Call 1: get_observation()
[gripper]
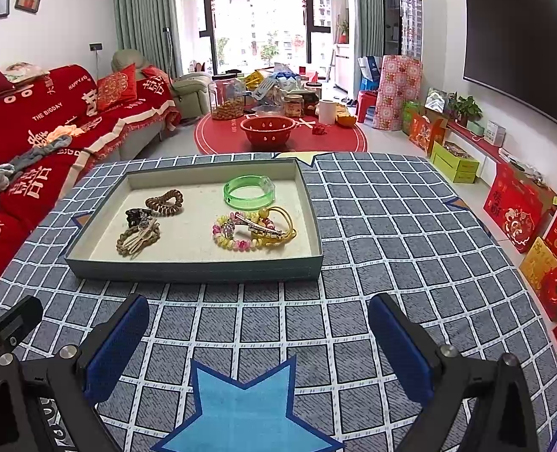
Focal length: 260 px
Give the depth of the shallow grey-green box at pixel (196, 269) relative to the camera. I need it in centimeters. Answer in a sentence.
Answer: The shallow grey-green box at pixel (196, 269) sits 23.5 cm from the camera.
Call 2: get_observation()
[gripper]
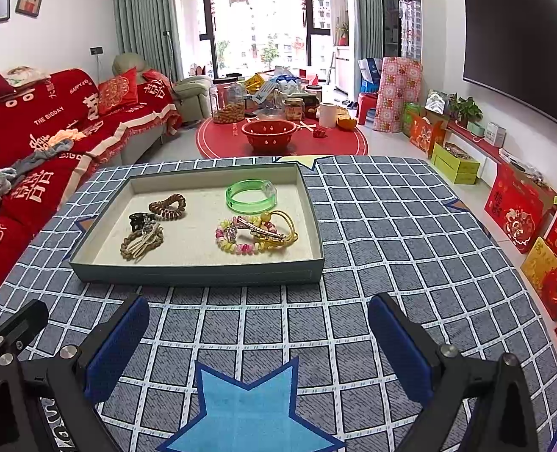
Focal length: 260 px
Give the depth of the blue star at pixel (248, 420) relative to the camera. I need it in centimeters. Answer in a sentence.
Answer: The depth of the blue star at pixel (248, 420) is 15.4 cm.
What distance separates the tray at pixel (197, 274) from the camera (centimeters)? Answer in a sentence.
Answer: In camera coordinates, the tray at pixel (197, 274) has a depth of 24.0 cm.
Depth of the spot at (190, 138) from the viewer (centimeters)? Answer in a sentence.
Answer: The camera depth at the spot at (190, 138) is 223.0 cm.
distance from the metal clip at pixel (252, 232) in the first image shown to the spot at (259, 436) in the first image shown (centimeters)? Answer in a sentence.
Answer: The straight-line distance between the metal clip at pixel (252, 232) in the first image shown and the spot at (259, 436) in the first image shown is 22.0 cm.
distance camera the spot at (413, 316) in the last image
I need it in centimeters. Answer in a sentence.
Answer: The spot at (413, 316) in the last image is at a depth of 22.1 cm.
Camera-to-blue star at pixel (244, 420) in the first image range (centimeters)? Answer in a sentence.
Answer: The depth of the blue star at pixel (244, 420) in the first image is 15.0 cm.
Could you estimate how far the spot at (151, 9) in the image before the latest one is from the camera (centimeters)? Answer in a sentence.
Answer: In camera coordinates, the spot at (151, 9) in the image before the latest one has a depth of 207.4 cm.
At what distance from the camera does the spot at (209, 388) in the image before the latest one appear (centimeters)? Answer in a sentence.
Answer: The camera depth at the spot at (209, 388) in the image before the latest one is 16.9 cm.
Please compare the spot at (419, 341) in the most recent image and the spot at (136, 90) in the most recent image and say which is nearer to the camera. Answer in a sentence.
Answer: The spot at (419, 341) in the most recent image and the spot at (136, 90) in the most recent image differ in depth, and the closer of them is the spot at (419, 341) in the most recent image.
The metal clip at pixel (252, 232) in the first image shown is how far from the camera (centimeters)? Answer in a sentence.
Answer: The distance from the camera to the metal clip at pixel (252, 232) in the first image shown is 30.6 cm.
